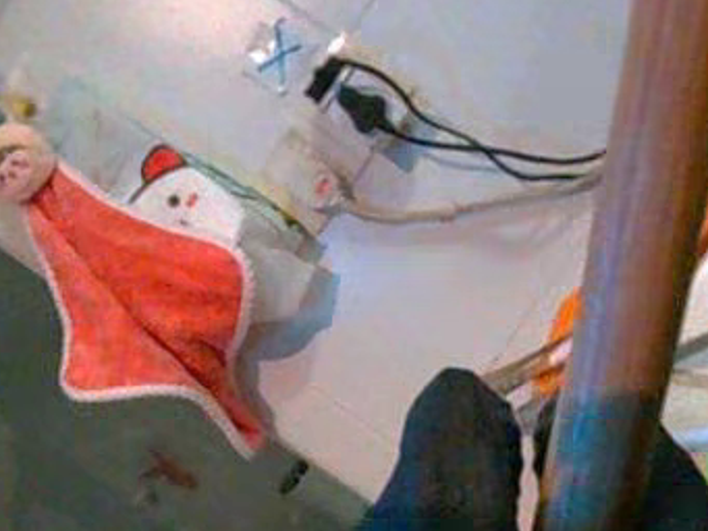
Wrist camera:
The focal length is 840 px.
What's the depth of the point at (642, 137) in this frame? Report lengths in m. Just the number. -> 0.066
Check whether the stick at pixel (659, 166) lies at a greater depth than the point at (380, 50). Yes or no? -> No
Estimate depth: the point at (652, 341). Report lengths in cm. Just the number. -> 6.5
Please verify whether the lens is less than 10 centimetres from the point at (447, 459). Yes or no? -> Yes
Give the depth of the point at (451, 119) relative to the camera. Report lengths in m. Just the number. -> 0.769
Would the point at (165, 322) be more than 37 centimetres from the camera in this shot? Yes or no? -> Yes
